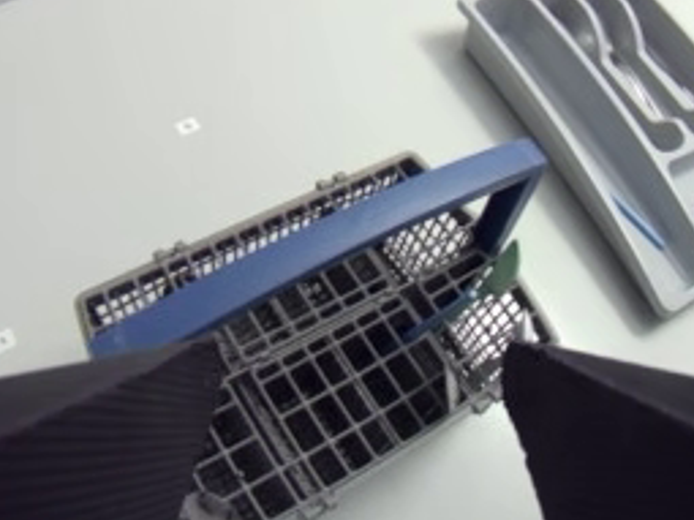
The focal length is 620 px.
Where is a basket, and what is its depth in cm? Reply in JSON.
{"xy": [281, 268], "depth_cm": 20.9}
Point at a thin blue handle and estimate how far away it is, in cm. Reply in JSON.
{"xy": [499, 172], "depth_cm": 25.6}
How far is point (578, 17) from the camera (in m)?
0.630
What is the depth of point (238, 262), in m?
0.208
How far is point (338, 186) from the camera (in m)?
0.352
